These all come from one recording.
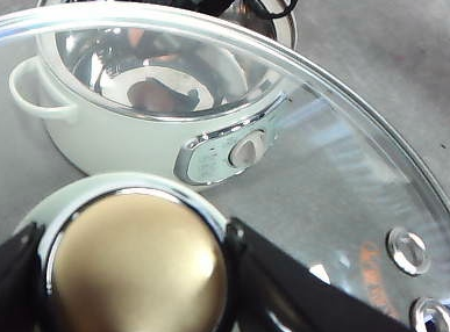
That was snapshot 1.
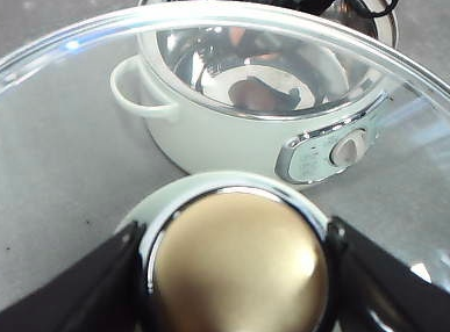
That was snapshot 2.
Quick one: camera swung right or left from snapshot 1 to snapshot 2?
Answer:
left
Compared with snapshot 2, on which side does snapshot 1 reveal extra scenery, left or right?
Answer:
right
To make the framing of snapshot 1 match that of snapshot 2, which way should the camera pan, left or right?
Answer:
left
